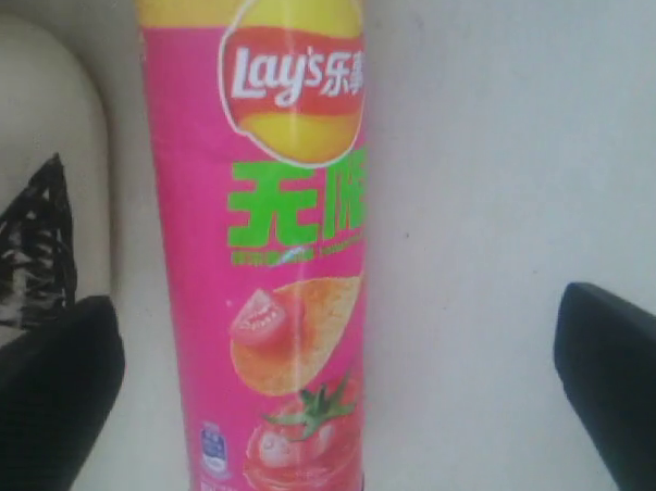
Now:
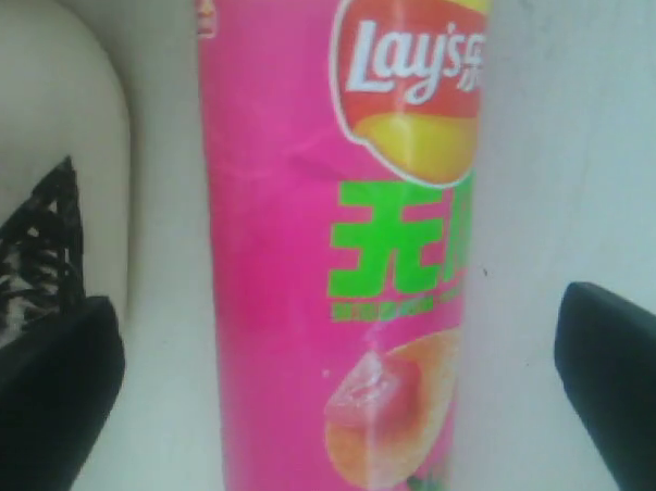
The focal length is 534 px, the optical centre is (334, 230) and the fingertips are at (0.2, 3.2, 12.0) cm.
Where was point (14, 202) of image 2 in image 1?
[14, 191]
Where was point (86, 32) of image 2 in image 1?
[62, 47]
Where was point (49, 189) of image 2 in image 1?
[42, 180]
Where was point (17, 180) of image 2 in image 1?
[16, 173]
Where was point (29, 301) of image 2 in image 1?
[30, 272]
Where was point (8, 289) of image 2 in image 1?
[12, 261]
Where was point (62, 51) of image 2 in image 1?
[44, 65]
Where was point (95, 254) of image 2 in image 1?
[82, 233]
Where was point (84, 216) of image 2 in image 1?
[72, 202]
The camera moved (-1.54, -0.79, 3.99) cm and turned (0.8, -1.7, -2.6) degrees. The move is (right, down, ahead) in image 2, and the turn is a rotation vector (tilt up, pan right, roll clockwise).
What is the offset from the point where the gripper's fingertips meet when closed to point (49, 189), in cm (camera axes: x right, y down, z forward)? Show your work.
Match in image 1: (42, 180)
Lens distortion: small
Without the rotation = (42, 180) rotated by (-0.8, 1.7, 2.6) degrees = (65, 176)
Disparity in x = 65 - 49 = 16 px
Pixels from centre = 65 - 334 = -269 px
Depth = (focal length · move right - pixels from centre · move ahead) / disparity = (534 · (-1.54) - (-269) · 3.99) / 16 = (-822.36 - (-1073.31)) / 16 = 250.95 / 16 = 15.7 cm
Right of the camera = (x - centre x) · depth / focal length = (49 - 334) · 15.7 / 534 = -8.4 cm
Down from the camera = (y - centre y) · depth / focal length = (189 - 230) · 15.7 / 534 = -1.2 cm
From the fingertips = (right, down, depth) - fingertips = (-8.4, -1.2, 15.7) - (0.2, 3.2, 12.0) = (-8.6, -4.4, 3.7) cm
Between the fingers? no
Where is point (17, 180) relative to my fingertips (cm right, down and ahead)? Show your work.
Match in image 1: (16, 173)
Lens distortion: small
Without the rotation = (16, 173) rotated by (-0.8, 1.7, 2.6) degrees = (40, 168)
Disparity in x = 40 - 17 = 23 px
Pixels from centre = 40 - 334 = -294 px
Depth = (focal length · move right - pixels from centre · move ahead) / disparity = (534 · (-1.54) - (-294) · 3.99) / 23 = (-822.36 - (-1173.06)) / 23 = 350.7 / 23 = 15.2 cm
Right of the camera ≈ -8.9 cm
Down from the camera ≈ -1.4 cm
From the fingertips = (right, down, depth) - fingertips = (-8.9, -1.4, 15.2) - (0.2, 3.2, 12.0) = (-9.1, -4.6, 3.2) cm
Between the fingers? no
